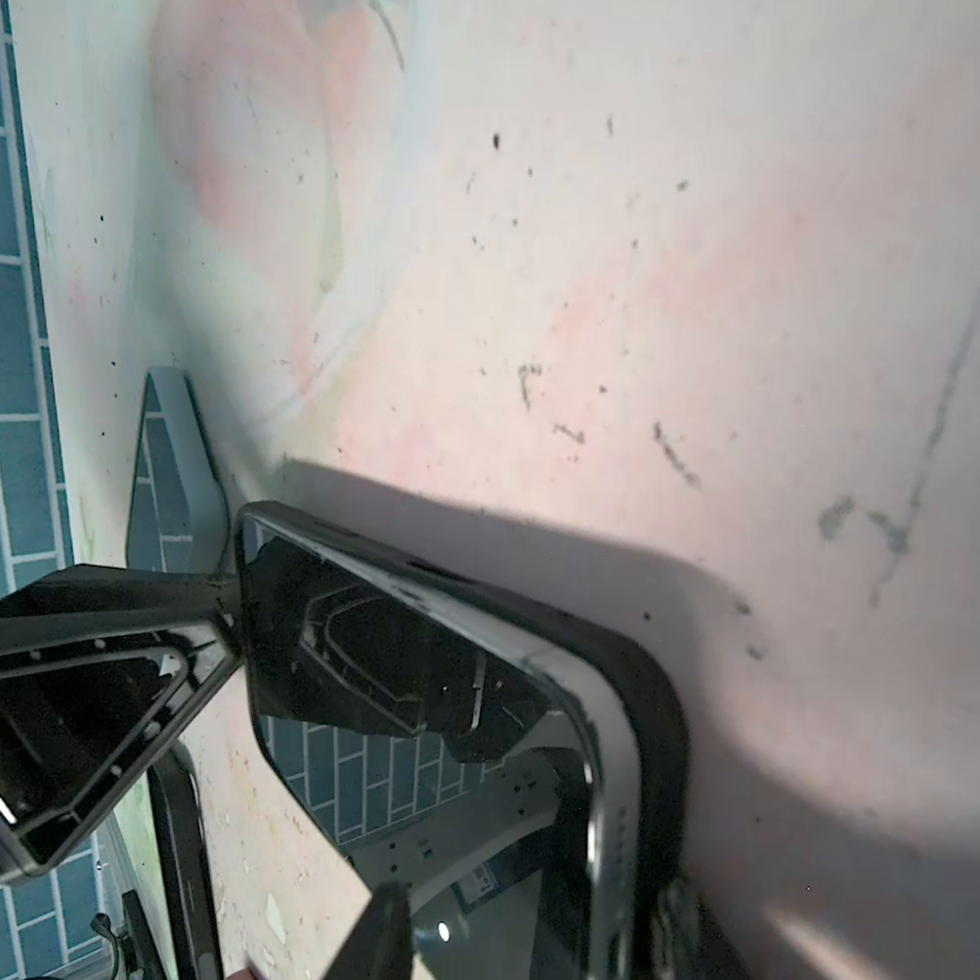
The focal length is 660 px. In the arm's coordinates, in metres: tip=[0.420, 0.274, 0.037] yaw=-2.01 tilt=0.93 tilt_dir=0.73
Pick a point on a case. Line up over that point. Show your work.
Case: at (662, 726)
Going straight down, the gripper lands at: (536, 901)
Error right in the picture ≈ 0.013 m
Error up in the picture ≈ 0.026 m
Picture right, in the arm's axes = (cos(yaw), sin(yaw)) = (cos(-2.01), sin(-2.01)) = (-0.425, -0.905)
Picture up, in the arm's axes = (-sin(yaw), cos(yaw)) = (0.905, -0.425)
Move = error right × picture right + error up × picture up = 0.013 × (-0.425, -0.905) + 0.026 × (0.905, -0.425) = (0.018, -0.023) m
Target = tip + move = (0.420, 0.274) + (0.018, -0.023) = (0.438, 0.251) m
Length of the move = √(0.018² + (-0.023)²) = 0.029 m
Lined up already (within 0.02 m)? 0.029 ≥ 0.02, so no
